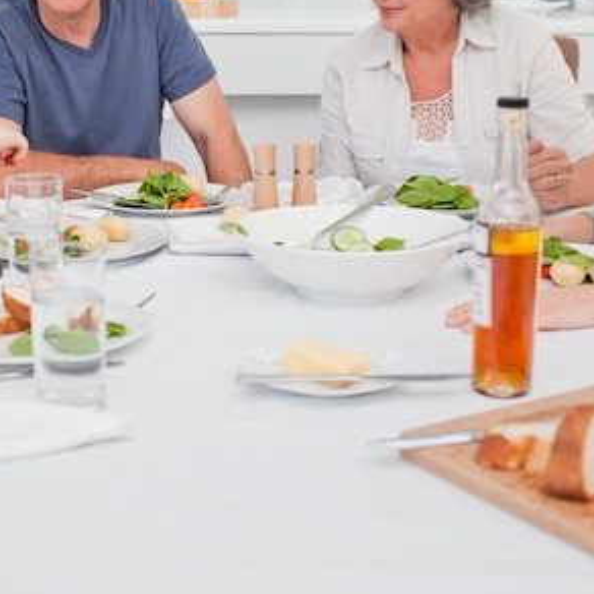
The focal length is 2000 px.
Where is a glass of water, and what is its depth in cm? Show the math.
Location: (70, 322)
Edge pixels: (64, 243), (74, 405)
Span in the image = √((74 − 64)² + (405 − 243)²) = 162 px
True span ≈ 15.4 cm
Distance = focal length × true span ÷ span in the image = 2000 × 15.4 ÷ 162 = 190.1 cm
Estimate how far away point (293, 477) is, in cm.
173.4
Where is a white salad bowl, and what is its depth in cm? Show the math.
Location: (352, 265)
Edge pixels: (247, 251), (462, 245)
Span in the image = √((462 − 247)² + (251 − 245)²) = 215 px
True span ≈ 24.3 cm
Distance = focal length × true span ÷ span in the image = 2000 × 24.3 ÷ 215 = 226.0 cm
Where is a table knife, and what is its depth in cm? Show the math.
Location: (352, 377)
Edge pixels: (239, 379), (470, 375)
Span in the image = √((470 − 239)² + (379 − 375)²) = 231 px
True span ≈ 22.2 cm
Distance = focal length × true span ÷ span in the image = 2000 × 22.2 ÷ 231 = 192.2 cm
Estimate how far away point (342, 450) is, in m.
1.79
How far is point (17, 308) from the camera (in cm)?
213.8
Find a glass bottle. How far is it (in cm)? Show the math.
Location: (507, 265)
Edge pixels: (501, 395), (515, 98)
Span in the image = √((515 − 501)² + (395 − 98)²) = 297 px
True span ≈ 27.8 cm
Distance = focal length × true span ÷ span in the image = 2000 × 27.8 ÷ 297 = 187.2 cm
